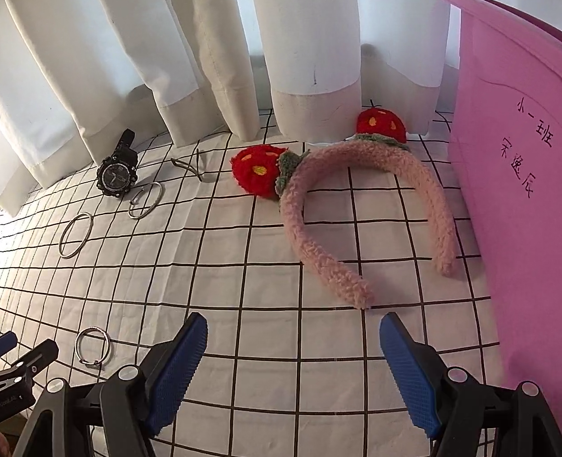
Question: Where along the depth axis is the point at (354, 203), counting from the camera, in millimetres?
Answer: 252 millimetres.

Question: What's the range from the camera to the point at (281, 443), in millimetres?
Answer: Estimated at 148 millimetres.

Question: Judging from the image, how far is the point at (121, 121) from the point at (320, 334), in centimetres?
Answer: approx 41.3 centimetres

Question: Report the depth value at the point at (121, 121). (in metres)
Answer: Looks like 0.361 metres.

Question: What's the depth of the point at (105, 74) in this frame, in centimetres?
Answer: Its depth is about 29.7 centimetres.

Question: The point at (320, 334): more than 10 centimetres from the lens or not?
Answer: Yes.

